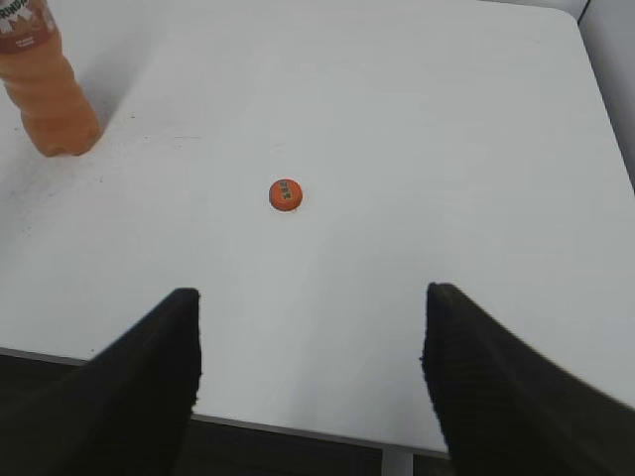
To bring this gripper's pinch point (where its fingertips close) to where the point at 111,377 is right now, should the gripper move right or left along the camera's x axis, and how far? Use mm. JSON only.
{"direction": "left", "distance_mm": 33}

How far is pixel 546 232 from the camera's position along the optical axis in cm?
41.5

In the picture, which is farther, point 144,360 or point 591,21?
point 591,21

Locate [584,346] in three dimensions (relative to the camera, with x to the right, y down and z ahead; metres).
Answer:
(0.192, 0.092, 0.357)

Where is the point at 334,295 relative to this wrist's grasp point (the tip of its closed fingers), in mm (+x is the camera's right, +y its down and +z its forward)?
(13, 32, 252)

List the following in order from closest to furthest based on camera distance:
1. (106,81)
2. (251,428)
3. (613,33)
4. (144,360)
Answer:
(144,360)
(251,428)
(106,81)
(613,33)

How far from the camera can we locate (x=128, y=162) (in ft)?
1.454

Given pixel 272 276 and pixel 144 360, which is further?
pixel 272 276

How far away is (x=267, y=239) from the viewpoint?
40.1cm

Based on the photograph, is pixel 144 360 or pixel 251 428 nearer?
pixel 144 360

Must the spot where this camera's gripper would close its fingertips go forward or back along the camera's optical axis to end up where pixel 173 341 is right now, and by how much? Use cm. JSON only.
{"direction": "back", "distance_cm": 2.3}

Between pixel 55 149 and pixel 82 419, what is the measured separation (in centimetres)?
43.3

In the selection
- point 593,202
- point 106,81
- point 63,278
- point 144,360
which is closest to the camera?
point 144,360

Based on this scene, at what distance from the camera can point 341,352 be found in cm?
34.7

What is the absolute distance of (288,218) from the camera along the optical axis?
1.360ft

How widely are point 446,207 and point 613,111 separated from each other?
0.916ft

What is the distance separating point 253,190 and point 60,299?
0.564ft

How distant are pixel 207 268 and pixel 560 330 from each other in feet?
0.886

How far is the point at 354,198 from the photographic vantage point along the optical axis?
429 millimetres

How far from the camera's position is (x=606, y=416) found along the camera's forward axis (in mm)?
68

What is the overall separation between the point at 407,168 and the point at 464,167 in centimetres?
5.4

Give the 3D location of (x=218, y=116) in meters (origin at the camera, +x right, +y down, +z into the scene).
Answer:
(-0.100, -0.103, 0.484)

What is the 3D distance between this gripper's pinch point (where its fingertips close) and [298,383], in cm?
22.9

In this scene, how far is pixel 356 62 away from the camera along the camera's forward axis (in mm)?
541

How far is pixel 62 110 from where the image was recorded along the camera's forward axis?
42.0cm

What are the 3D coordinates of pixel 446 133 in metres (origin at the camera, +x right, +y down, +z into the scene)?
(0.126, -0.086, 0.482)

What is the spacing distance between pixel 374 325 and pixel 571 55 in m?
0.418
